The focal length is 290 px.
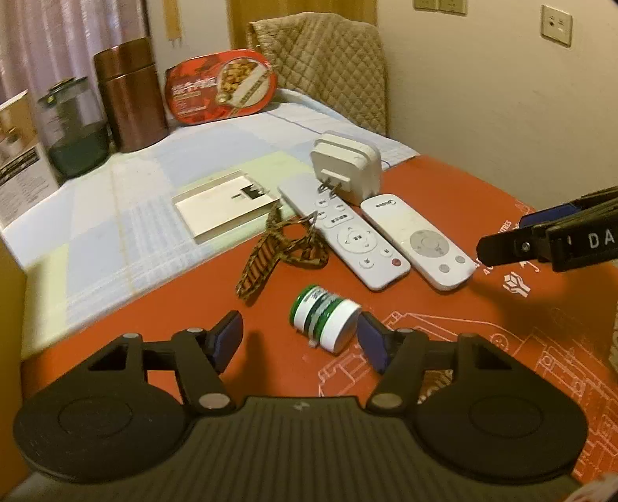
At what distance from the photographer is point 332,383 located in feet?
0.50

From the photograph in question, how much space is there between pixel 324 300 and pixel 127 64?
47.4 centimetres

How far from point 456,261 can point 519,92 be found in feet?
2.22

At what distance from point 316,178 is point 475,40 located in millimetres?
693

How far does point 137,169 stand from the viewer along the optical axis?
0.36m

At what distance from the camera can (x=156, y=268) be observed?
221 millimetres

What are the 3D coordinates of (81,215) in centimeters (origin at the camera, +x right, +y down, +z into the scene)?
(-28.6, -4.3, 28.8)

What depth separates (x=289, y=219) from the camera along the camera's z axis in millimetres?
262

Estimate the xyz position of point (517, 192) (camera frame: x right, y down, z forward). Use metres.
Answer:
(0.591, -0.160, 0.669)

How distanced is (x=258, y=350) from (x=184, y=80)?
0.49 meters

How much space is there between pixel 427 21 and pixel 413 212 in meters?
0.75

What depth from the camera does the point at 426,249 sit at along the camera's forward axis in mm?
206

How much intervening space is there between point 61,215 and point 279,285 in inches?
13.10

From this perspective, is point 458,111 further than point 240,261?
Yes

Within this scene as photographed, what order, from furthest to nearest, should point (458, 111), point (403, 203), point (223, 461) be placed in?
point (458, 111) > point (403, 203) > point (223, 461)

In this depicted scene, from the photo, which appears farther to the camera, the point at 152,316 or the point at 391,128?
the point at 391,128

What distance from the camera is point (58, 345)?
0.16 m

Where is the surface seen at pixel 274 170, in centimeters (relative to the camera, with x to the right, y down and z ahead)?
(-4.0, -9.3, 33.0)

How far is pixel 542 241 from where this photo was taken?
11.8 cm

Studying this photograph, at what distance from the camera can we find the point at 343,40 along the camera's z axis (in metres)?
0.61

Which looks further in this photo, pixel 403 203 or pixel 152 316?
pixel 403 203

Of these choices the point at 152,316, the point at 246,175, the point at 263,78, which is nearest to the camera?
the point at 152,316

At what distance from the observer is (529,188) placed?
24.90 inches
